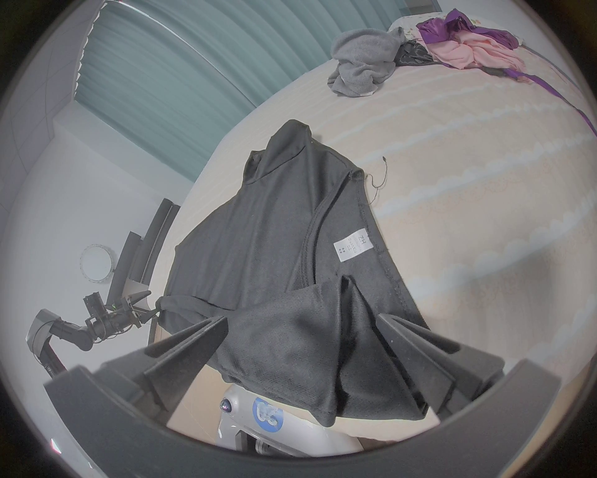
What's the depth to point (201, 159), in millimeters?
1886 mm
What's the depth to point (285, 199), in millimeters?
217 mm
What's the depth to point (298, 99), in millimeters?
456 mm
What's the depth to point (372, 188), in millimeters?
154 mm
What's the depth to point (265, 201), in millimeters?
243 mm
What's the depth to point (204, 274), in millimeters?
283 mm
